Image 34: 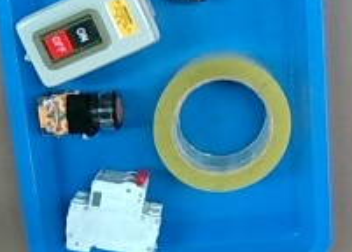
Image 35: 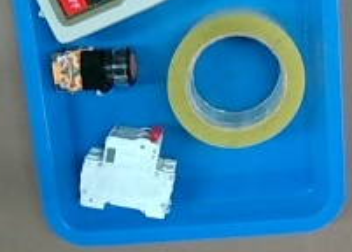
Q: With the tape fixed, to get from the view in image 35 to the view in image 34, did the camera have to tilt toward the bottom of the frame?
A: No
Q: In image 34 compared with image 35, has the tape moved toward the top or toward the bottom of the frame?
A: Toward the bottom
